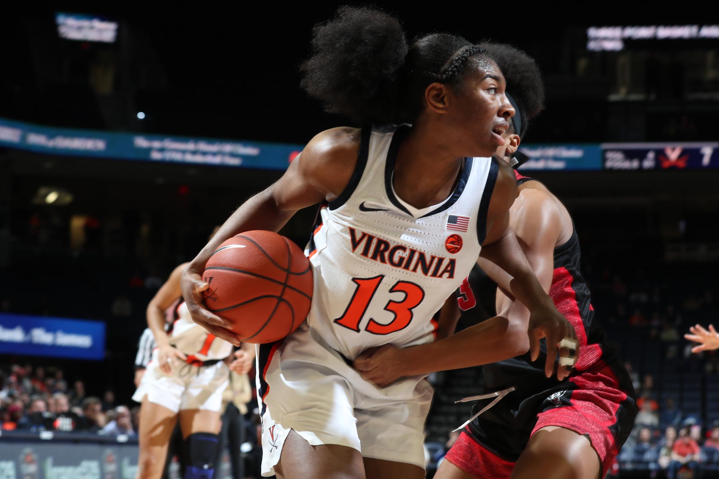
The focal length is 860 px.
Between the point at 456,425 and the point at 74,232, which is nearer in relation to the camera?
the point at 456,425

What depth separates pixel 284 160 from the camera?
21536 mm

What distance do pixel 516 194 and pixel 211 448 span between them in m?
3.59

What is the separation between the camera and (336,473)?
2370 mm

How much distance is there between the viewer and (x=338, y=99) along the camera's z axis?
8.55ft

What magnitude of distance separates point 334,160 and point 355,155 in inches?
2.4

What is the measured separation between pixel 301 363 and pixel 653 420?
13.9 metres

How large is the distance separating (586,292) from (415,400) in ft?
2.40

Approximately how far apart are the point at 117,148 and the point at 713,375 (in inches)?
573

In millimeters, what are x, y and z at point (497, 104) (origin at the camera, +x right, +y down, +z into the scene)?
(396, -386, 2445)

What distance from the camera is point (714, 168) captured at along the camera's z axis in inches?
804

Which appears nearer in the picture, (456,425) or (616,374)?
(616,374)

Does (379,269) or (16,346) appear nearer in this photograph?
(379,269)

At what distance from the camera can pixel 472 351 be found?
8.53ft

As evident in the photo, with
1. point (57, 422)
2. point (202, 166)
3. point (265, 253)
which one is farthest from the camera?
point (202, 166)

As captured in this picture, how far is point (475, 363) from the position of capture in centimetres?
261

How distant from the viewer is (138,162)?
2185 cm

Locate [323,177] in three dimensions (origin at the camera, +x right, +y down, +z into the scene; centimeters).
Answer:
(-10, -18, 247)

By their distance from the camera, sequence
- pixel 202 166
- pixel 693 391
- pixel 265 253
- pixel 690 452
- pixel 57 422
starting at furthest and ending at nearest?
pixel 202 166
pixel 693 391
pixel 690 452
pixel 57 422
pixel 265 253

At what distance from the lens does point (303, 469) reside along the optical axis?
2413 mm

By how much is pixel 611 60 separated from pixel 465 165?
23.4 meters

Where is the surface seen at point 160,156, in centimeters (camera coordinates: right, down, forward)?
(-494, -205, 2131)

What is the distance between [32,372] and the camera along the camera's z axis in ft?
63.1
